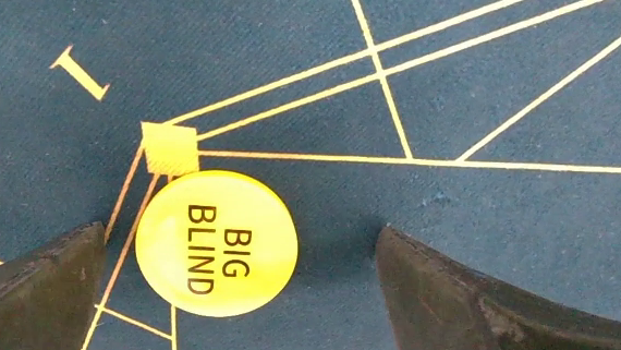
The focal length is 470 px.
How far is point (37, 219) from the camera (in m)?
0.149
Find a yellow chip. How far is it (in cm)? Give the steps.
Pixel: (217, 242)
Opposite edges: (136, 232), (297, 255)
Size in the image = √((297 - 136)² + (255 - 232)²) = 163 px
Actual size ≈ 5.0 cm
Depth = focal length × actual size / size in the image = 470 × 5.0 / 163 = 14.4 cm
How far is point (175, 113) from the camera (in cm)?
13.5
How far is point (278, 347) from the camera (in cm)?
16.8
